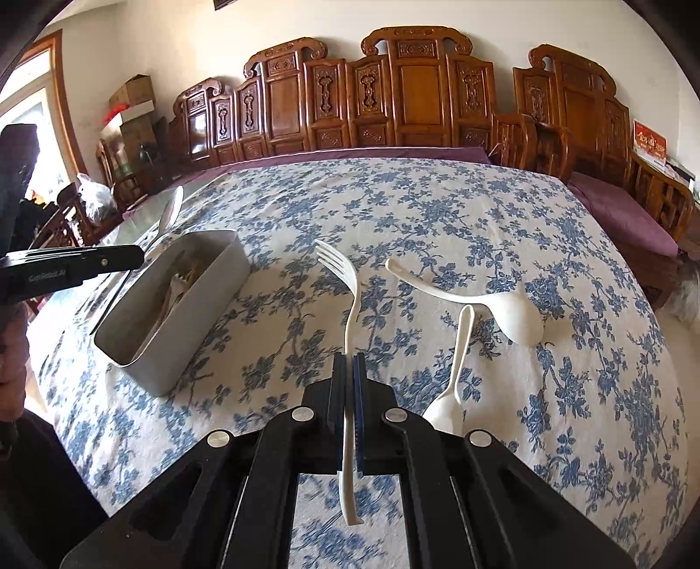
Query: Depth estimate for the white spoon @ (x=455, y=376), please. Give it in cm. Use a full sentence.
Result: Looking through the camera, the white spoon @ (x=455, y=376) is about 18.9 cm away.
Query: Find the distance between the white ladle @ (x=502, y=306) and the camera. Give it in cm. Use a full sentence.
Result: From the viewpoint of this photo, the white ladle @ (x=502, y=306) is 20.4 cm away.
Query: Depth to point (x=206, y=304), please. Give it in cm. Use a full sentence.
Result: The range from the camera to point (x=206, y=304) is 25.0 cm.
